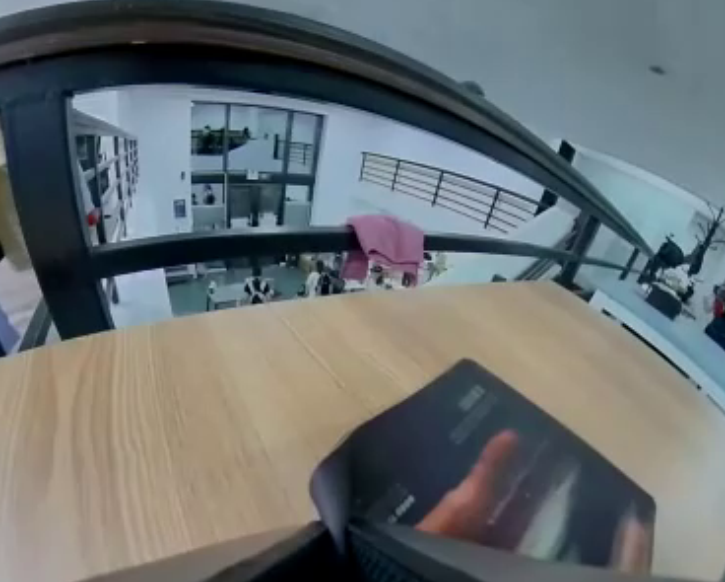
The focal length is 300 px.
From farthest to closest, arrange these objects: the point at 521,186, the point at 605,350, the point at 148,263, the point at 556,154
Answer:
the point at 521,186 → the point at 556,154 → the point at 605,350 → the point at 148,263

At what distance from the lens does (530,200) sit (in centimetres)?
499.9

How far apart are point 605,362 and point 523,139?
406 millimetres

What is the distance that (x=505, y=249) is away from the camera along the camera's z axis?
69.9 cm

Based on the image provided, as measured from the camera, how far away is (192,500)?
9.3 centimetres

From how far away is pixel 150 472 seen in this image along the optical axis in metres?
0.099

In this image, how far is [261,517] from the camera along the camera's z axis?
9.5 centimetres

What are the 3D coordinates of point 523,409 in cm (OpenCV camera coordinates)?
(12.7, 8.5, 20.5)

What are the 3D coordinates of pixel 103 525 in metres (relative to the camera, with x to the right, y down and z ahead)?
(-0.107, 0.089, 0.069)

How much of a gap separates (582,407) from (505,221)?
5804mm

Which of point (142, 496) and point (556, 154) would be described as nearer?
point (142, 496)

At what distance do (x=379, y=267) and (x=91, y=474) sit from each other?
0.401 metres

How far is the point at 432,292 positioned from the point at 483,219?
5.809 metres

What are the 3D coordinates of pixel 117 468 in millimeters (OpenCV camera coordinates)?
(-115, 76, 94)

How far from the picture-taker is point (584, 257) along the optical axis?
106.6 cm

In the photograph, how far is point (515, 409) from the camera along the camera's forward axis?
0.665ft

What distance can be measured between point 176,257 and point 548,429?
1.273ft

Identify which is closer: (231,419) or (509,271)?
(231,419)

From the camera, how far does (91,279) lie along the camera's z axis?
0.807ft

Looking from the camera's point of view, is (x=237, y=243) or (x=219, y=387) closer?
(x=219, y=387)

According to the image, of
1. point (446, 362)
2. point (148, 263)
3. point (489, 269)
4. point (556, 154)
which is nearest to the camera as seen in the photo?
point (446, 362)

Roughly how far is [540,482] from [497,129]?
51.1cm

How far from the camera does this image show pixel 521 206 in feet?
16.928
